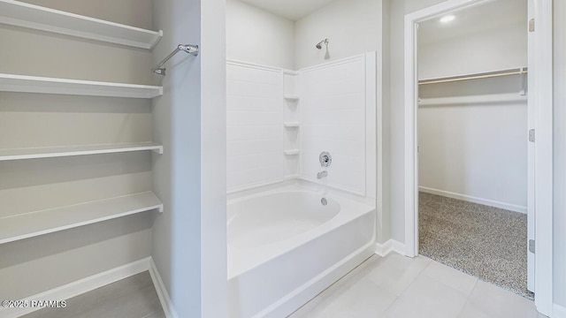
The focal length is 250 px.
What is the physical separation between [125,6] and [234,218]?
1.99m

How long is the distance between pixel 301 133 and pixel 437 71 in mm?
2522

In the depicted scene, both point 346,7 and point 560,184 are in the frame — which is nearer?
point 560,184

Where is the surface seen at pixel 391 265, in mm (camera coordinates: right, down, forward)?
(940, 925, 2184)

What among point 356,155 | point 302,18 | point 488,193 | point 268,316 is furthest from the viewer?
point 488,193

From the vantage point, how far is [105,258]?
193cm

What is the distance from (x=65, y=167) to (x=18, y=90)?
1.73 ft

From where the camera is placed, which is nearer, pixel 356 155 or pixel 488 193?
pixel 356 155

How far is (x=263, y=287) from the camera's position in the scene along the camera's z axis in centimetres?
151

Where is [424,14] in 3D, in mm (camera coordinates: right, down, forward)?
(1175, -1197, 2082)

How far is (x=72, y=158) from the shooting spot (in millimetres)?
1755

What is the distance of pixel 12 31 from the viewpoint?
4.97 ft

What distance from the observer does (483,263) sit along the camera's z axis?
85.0 inches

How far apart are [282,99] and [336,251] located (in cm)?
176

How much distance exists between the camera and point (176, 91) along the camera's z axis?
1.43m

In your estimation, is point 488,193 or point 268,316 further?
point 488,193

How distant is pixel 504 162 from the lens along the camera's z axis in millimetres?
3459

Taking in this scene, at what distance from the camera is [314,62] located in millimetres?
2896

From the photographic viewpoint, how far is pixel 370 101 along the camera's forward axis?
2355mm

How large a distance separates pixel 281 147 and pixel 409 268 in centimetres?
174

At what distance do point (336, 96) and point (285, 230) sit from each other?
1.53 metres

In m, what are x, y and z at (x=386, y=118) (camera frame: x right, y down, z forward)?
(0.98, -0.38, 2.37)

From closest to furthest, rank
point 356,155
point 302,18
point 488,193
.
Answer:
point 356,155 < point 302,18 < point 488,193
